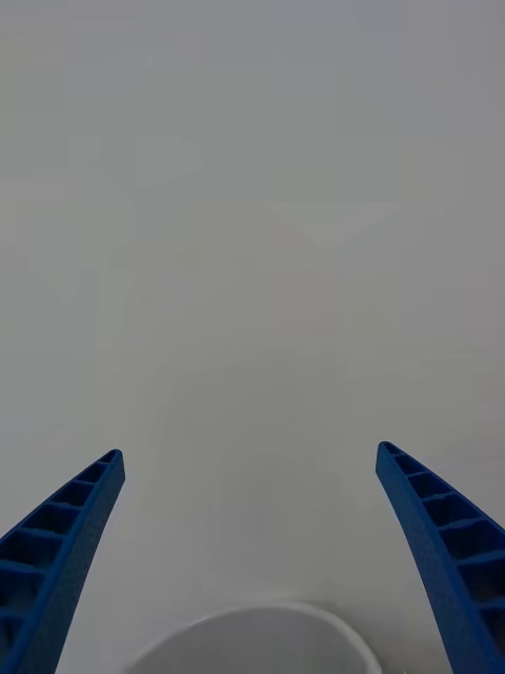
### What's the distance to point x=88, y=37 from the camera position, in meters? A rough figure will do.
0.34 meters

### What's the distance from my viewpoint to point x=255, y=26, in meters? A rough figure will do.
0.28 meters

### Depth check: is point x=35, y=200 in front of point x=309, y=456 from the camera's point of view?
no

